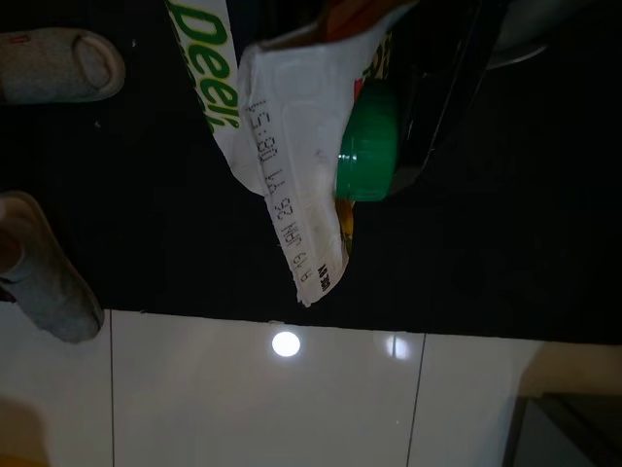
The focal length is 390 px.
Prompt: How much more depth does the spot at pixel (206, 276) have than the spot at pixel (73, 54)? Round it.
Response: 13 centimeters

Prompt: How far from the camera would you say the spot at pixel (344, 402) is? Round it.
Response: 74 centimeters

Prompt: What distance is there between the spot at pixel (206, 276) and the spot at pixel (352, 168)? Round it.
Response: 63 centimeters

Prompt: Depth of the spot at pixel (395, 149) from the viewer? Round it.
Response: 8 centimeters

